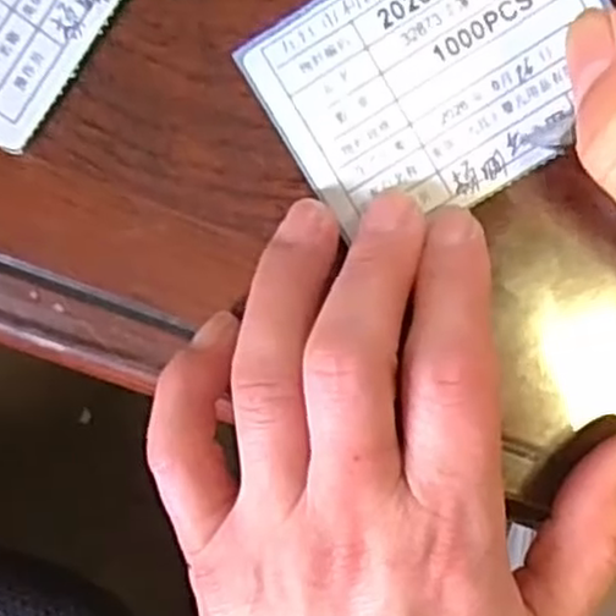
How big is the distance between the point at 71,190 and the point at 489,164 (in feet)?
0.348

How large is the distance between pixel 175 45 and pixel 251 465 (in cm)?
10.6

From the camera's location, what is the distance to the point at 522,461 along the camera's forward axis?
0.223 m

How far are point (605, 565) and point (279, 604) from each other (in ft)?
0.263

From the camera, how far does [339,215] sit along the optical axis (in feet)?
0.722

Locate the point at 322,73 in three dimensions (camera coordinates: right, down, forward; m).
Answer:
(0.004, -0.056, 0.217)

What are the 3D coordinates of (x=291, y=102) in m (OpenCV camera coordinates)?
(-0.003, -0.050, 0.218)

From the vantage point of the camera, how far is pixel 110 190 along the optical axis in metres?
0.228

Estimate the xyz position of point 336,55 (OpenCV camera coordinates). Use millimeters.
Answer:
(8, -61, 217)

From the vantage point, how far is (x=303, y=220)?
21.4cm

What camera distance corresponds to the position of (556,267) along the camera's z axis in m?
0.222

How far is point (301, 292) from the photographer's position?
201 millimetres

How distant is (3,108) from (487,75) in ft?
0.391

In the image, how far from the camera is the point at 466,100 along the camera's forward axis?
21.7 centimetres

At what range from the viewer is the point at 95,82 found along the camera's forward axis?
22.6 centimetres

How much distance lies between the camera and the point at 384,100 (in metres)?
0.217

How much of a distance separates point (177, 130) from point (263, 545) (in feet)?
0.347
